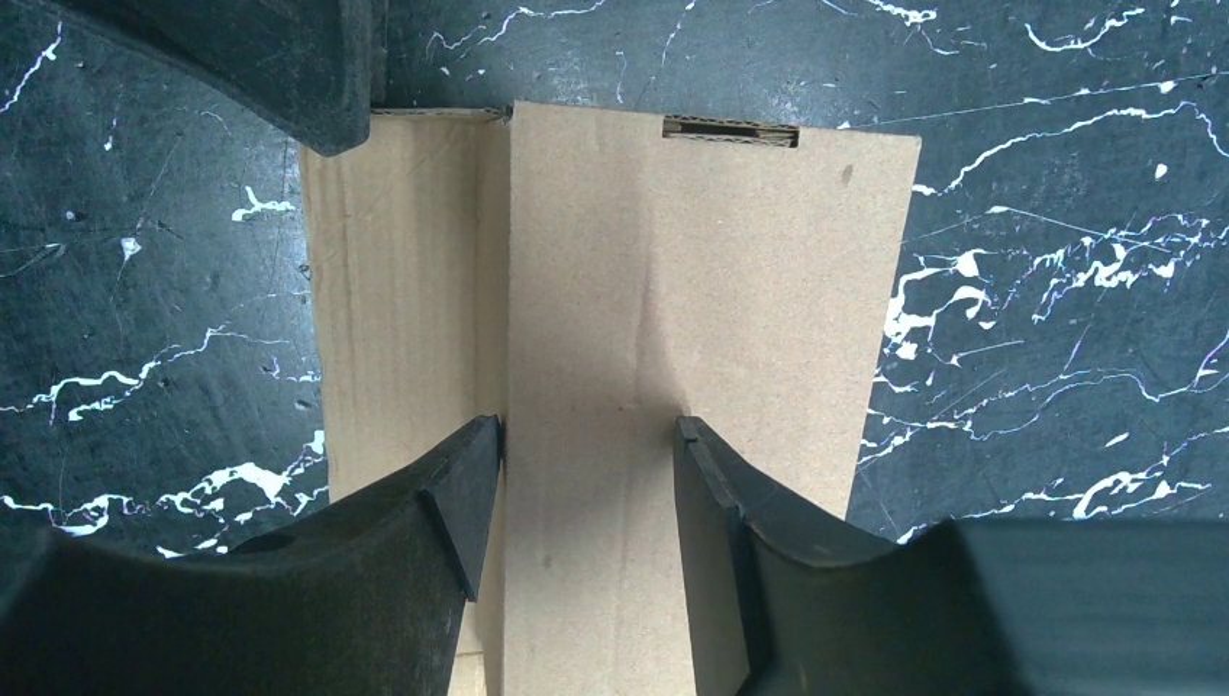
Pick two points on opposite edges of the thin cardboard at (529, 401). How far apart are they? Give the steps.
True size ~ 14.8 cm
Edges: (323, 383), (860, 430)
Apparent size = sqrt((860 - 323)**2 + (430 - 383)**2) = 539 px
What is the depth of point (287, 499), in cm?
19.2
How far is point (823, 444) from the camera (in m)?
0.16
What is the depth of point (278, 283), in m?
0.17
